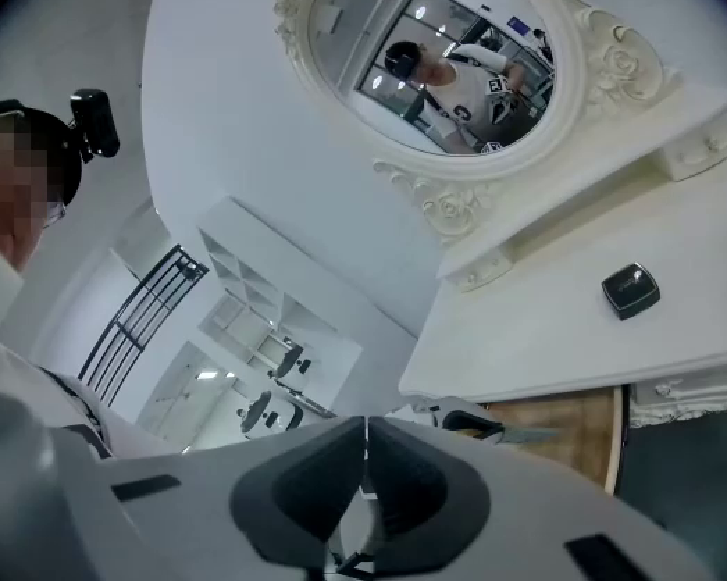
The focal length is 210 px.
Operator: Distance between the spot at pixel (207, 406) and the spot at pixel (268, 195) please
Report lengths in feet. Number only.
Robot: 15.8
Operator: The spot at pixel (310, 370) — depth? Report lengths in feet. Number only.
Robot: 7.2
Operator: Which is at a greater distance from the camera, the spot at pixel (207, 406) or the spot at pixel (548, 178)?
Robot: spot at pixel (207, 406)
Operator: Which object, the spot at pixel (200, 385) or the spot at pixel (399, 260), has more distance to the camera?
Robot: spot at pixel (200, 385)
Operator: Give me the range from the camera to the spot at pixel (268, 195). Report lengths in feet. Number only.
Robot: 3.0
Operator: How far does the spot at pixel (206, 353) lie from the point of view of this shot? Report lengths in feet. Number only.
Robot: 7.8
